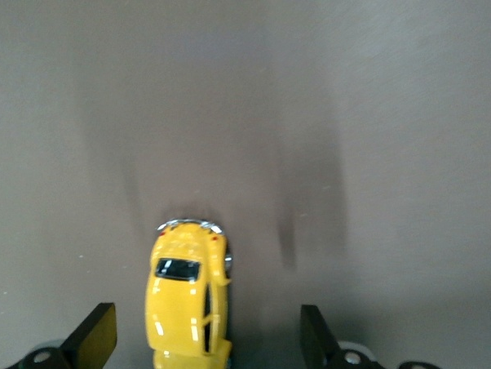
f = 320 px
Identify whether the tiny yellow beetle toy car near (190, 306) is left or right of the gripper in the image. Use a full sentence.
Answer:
For alignment with the tiny yellow beetle toy car near (190, 306), the direction of travel is left.
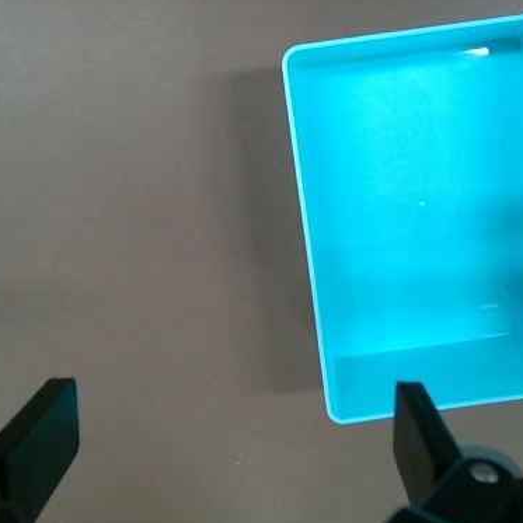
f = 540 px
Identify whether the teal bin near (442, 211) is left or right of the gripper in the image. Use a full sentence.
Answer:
For alignment with the teal bin near (442, 211), the direction of travel is right.
